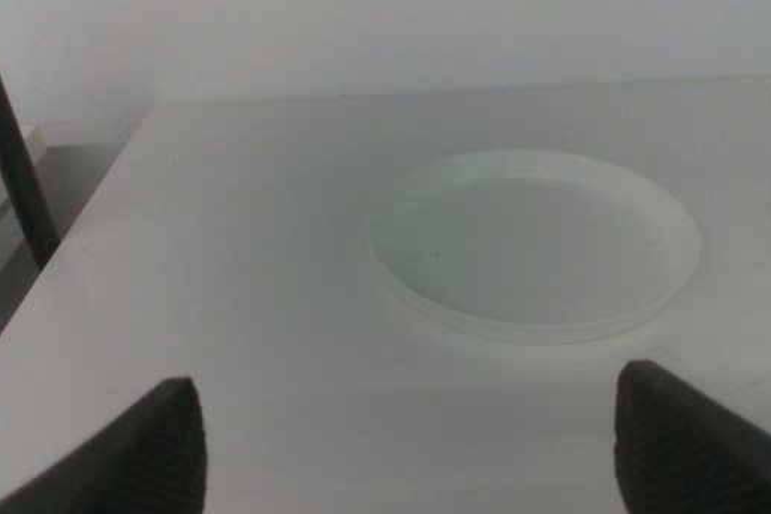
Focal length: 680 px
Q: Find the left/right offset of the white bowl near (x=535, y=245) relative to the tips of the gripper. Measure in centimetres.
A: 8.1 cm right, approximately.
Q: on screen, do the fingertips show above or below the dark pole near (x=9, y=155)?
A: In the shot, the fingertips are below the dark pole near (x=9, y=155).
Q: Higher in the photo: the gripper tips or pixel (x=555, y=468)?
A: In the photo, the gripper tips appear higher than pixel (x=555, y=468).
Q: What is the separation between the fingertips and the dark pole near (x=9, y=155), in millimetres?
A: Something like 397 mm.
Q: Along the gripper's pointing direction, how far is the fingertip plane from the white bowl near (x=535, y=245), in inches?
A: 10.9 in in the pointing direction.
